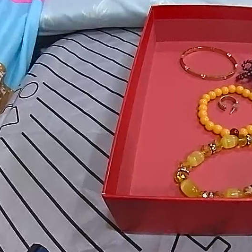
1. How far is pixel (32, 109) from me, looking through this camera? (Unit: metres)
approximately 0.291 metres
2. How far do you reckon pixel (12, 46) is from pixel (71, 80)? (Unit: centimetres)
approximately 10.9 centimetres
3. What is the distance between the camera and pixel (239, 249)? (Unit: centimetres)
approximately 16.1 centimetres
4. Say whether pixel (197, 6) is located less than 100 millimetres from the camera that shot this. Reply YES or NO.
NO
